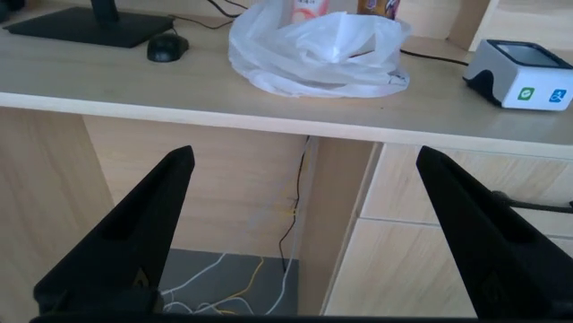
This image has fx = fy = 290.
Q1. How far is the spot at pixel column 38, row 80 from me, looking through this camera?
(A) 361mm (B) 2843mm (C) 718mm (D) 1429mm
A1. (A)

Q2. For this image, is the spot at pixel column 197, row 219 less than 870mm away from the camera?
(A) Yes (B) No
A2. (B)

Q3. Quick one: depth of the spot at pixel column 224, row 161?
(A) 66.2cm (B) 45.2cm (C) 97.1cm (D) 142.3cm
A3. (C)

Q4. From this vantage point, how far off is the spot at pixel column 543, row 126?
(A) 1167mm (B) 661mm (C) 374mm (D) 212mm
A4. (C)

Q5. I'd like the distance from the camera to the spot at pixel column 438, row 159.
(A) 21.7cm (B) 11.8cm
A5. (B)

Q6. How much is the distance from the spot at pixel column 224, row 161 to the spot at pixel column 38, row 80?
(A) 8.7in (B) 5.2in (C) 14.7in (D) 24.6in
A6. (D)

